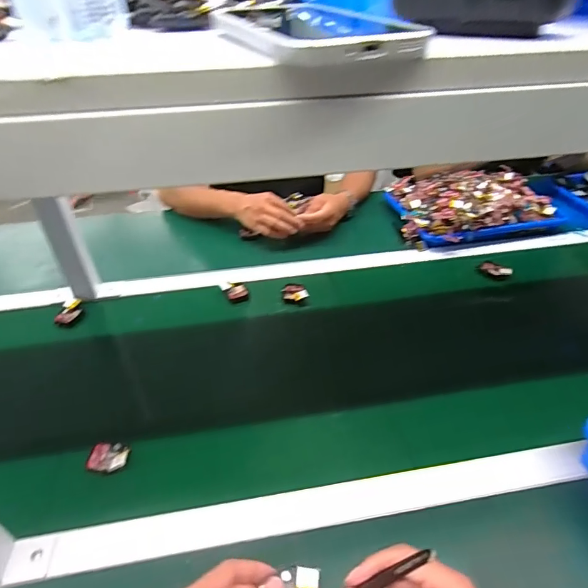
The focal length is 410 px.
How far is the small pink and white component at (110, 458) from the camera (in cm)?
48.5
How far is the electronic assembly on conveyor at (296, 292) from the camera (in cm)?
72.0
